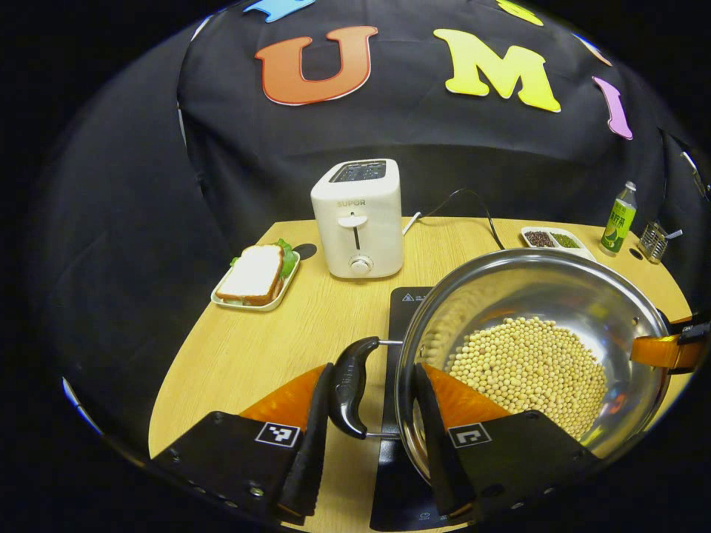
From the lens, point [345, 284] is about 35 centimetres away.
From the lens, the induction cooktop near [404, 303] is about 25 centimetres away.
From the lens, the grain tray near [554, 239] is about 35 centimetres away.
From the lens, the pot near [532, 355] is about 16 centimetres away.
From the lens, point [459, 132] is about 42 centimetres away.
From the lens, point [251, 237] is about 65 centimetres away.
